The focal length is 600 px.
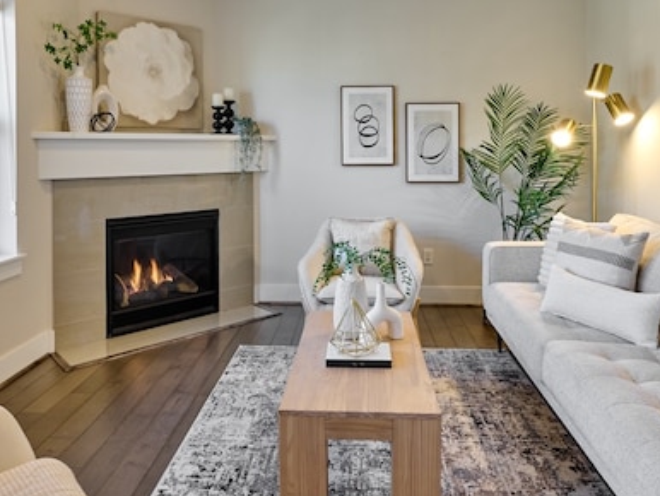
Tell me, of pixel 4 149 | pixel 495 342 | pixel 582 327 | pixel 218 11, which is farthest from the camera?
pixel 218 11

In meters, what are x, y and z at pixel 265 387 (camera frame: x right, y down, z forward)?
(-0.33, 0.71, 3.10)

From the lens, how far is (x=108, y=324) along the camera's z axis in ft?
13.0

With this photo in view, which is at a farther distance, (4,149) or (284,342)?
(284,342)

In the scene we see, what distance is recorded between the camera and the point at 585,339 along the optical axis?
2.51m

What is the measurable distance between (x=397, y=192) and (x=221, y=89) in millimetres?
1602

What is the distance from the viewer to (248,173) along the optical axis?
4709 mm

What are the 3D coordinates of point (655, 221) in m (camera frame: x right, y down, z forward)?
(1.93, -0.16, 3.60)

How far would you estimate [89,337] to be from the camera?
152 inches

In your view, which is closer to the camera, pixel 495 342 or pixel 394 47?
pixel 495 342

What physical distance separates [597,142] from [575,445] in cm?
262

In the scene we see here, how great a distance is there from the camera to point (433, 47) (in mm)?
4592

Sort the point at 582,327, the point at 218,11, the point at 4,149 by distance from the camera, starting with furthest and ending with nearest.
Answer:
the point at 218,11 > the point at 4,149 > the point at 582,327

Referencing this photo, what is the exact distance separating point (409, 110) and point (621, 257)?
7.53ft

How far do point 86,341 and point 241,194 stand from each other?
1.58 meters

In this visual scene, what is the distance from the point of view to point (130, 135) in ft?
12.5

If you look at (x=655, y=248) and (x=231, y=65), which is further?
(x=231, y=65)

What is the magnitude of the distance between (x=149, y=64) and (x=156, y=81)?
124 mm

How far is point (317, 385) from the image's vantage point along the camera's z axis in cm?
207

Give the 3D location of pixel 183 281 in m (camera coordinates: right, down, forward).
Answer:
(-1.10, 0.24, 4.48)

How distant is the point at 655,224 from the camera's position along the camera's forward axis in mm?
3222

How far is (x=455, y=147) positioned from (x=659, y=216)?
1565 millimetres

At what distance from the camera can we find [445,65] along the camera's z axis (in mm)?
4606
